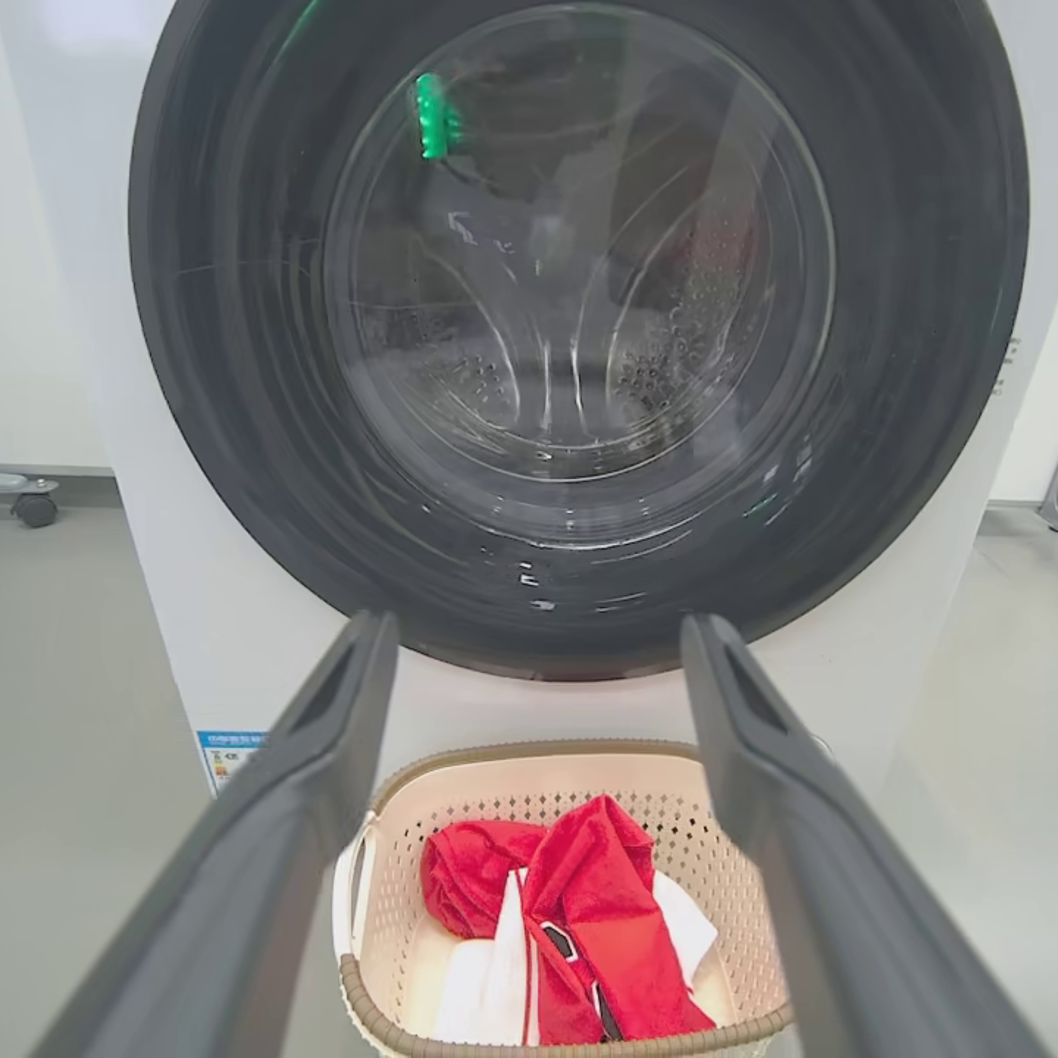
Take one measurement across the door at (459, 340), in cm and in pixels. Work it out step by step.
Physical size ≈ 46.0 cm
Edges: (147, 340), (1007, 340)
Size in pixels = 1007 − 147 = 860 px
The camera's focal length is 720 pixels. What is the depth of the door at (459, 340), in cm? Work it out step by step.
Depth = focal length × physical size ÷ size in pixels = 720 × 46.0 ÷ 860 = 38.5 cm
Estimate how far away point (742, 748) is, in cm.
7.8
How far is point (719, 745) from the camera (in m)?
0.085
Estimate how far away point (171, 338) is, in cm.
37.6
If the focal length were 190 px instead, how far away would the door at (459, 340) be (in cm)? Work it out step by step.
Depth = focal length × physical size ÷ size in pixels = 190 × 46.0 ÷ 860 = 10.2 cm
